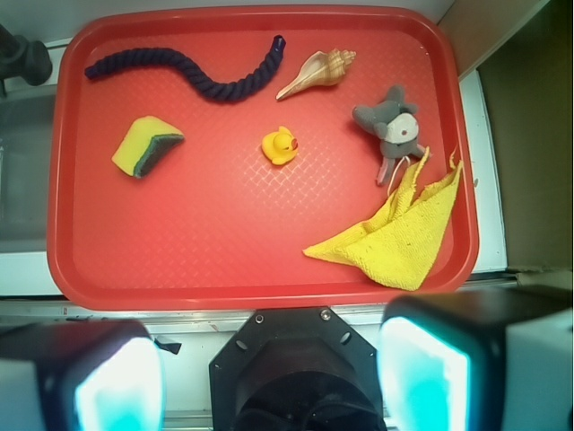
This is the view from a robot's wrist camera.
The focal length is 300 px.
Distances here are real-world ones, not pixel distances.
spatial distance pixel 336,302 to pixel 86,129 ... 29.4 centimetres
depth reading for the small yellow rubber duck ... 27.3 centimetres
